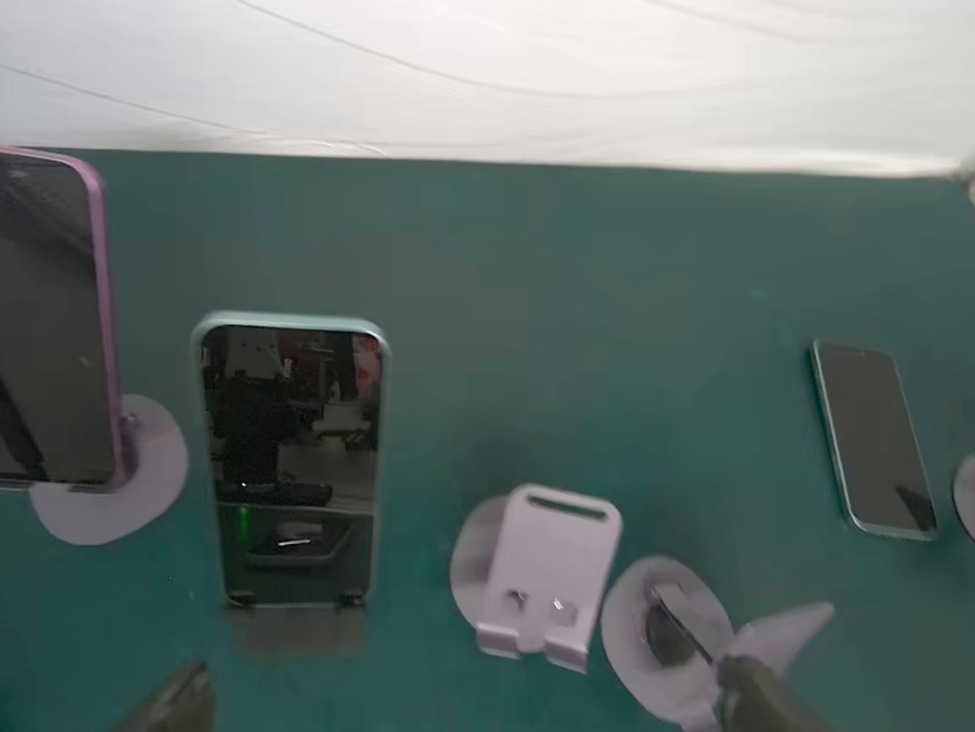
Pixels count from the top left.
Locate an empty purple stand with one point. (x=545, y=570)
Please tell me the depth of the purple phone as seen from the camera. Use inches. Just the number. 9.6
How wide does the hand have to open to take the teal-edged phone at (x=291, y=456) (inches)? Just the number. 2.7
